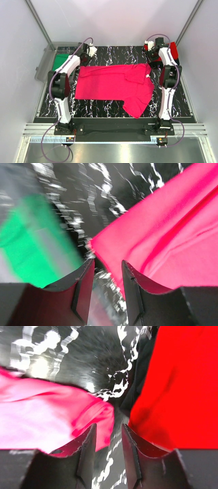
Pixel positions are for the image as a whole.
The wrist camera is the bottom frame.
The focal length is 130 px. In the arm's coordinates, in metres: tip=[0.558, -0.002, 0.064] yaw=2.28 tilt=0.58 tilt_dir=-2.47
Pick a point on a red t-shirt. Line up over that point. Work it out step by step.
Red t-shirt: pixel (180, 387)
Spot straight below the gripper: (108, 414)
Error right in the picture ≈ 0.057 m
Error up in the picture ≈ 0.048 m
Picture right, in the arm's axes = (cos(yaw), sin(yaw)) = (cos(2.28), sin(2.28)) = (-0.651, 0.759)
Picture up, in the arm's axes = (-sin(yaw), cos(yaw)) = (-0.759, -0.651)
Move = error right × picture right + error up × picture up = 0.057 × (-0.651, 0.759) + 0.048 × (-0.759, -0.651) = (-0.074, 0.012) m
Target = tip + move = (0.558, -0.002) + (-0.074, 0.012) = (0.484, 0.010) m
Length of the move = √((-0.074)² + 0.012²) = 0.075 m
Lined up before moving (within 0.02 m)? 0.075 ≥ 0.02, so no
